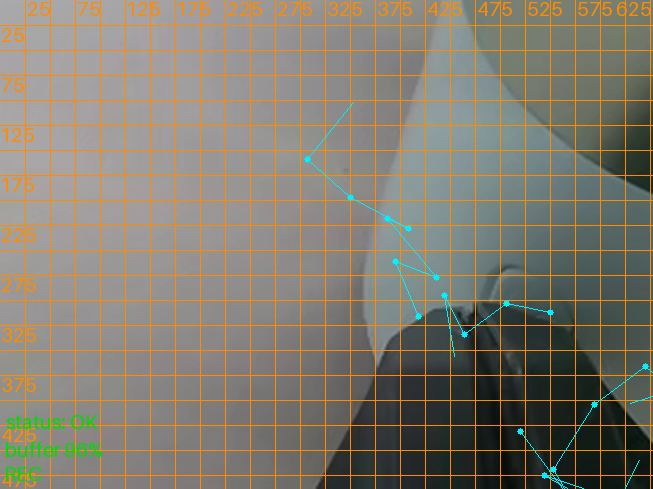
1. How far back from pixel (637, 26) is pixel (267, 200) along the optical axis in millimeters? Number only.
80
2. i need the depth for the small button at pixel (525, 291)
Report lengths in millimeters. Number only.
98
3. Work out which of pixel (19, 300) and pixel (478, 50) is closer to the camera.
pixel (478, 50)
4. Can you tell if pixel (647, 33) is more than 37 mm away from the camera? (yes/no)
yes
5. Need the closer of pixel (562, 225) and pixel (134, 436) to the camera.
pixel (562, 225)
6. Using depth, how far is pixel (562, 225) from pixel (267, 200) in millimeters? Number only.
75
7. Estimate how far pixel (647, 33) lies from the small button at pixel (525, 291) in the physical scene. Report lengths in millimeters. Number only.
32
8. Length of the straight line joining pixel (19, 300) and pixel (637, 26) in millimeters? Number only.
103
